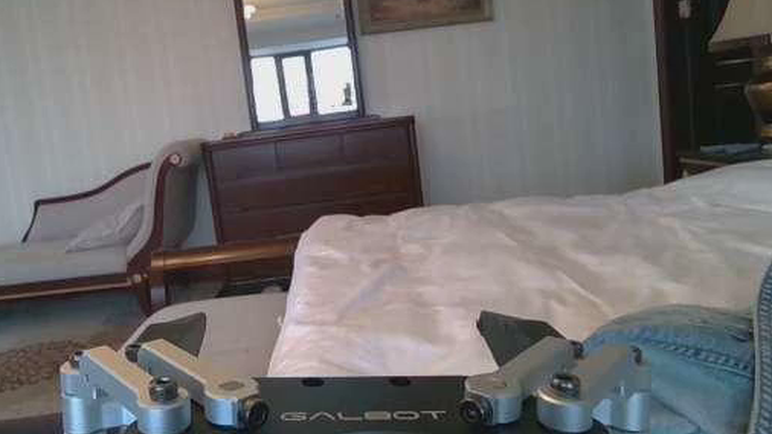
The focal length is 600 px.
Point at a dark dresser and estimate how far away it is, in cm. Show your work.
Location: (273, 179)
Edge pixels: (211, 192), (417, 161)
Apparent size = √((417 − 211)² + (192 − 161)²) = 208 px
True size ≈ 113.5 cm
Distance = focal length × true size ÷ apparent size = 600 × 113.5 ÷ 208 = 327.4 cm
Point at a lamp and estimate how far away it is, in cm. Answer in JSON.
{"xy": [762, 9], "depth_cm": 228.6}
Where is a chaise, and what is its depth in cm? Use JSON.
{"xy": [32, 269], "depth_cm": 308.3}
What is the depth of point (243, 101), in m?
3.719
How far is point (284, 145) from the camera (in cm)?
326.9
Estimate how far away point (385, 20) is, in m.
3.651
